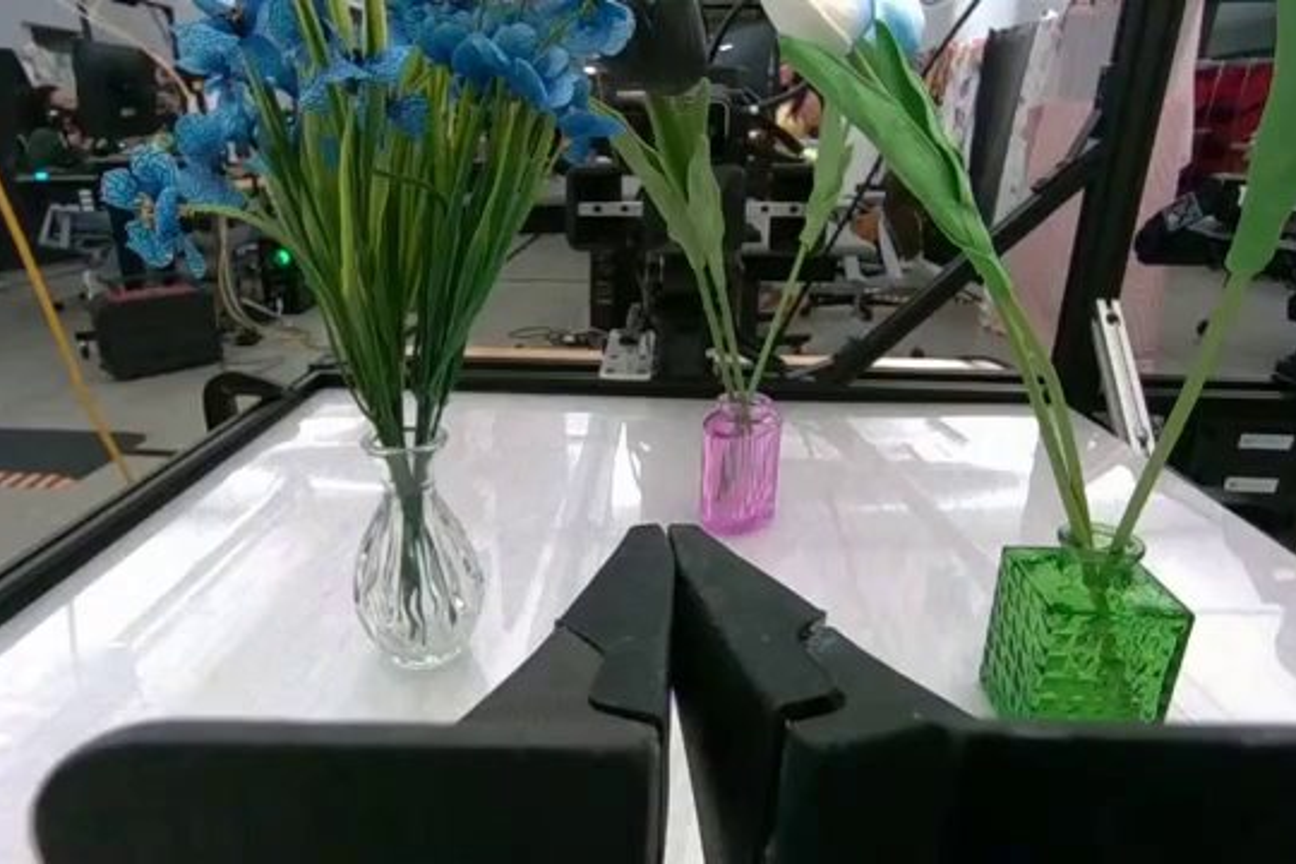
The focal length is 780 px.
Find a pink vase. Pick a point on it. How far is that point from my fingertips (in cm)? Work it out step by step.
Where the fingertips would meet: at (666, 575), depth ≈ 11.0 cm
Pink vase: at (735, 464), depth ≈ 49.0 cm
Forward = object depth - fingertip depth = 49.0 - 11.0 = 38.0 cm
Right of the fingertips ≈ 7.9 cm
Down from the fingertips ≈ -0.3 cm
Straight-line distance = √(forward² + right² + down²) = √(38.0² + 7.9² + (-0.3)²) = 38.8 cm
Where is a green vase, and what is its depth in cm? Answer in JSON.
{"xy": [1088, 637], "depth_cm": 29.5}
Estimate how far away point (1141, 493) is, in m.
0.279
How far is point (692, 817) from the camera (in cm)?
29.6
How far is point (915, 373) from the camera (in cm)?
78.1
